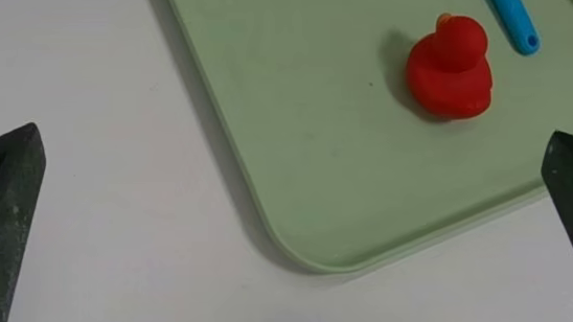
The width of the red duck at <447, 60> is 4.2 centimeters.
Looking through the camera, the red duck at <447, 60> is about 33.7 centimeters away.
